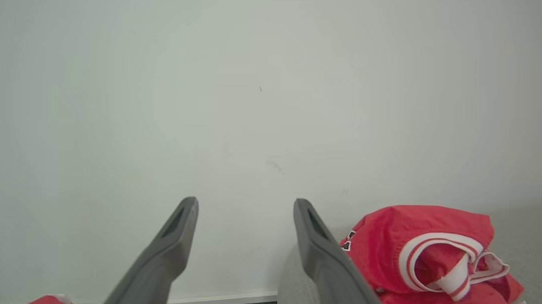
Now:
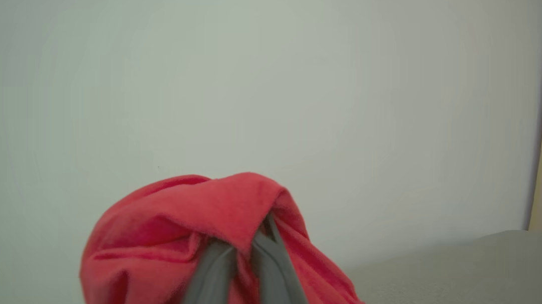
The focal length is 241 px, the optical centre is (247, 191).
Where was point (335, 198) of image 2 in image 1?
[470, 120]
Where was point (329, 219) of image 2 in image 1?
[458, 147]
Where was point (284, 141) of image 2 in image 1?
[413, 43]
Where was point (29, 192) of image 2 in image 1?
[139, 112]
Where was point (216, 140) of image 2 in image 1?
[328, 44]
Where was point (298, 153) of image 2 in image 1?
[429, 59]
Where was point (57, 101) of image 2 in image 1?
[158, 9]
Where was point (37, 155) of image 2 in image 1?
[144, 73]
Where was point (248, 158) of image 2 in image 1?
[365, 66]
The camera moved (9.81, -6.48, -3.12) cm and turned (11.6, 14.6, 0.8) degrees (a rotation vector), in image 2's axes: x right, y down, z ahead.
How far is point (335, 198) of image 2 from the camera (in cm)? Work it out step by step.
In image 1: (470, 120)
Lens distortion: too large to triangulate
Depth by eye ≈ 65.5 cm
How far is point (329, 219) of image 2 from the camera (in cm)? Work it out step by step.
In image 1: (458, 147)
Lens distortion: too large to triangulate
Depth by eye ≈ 66.3 cm
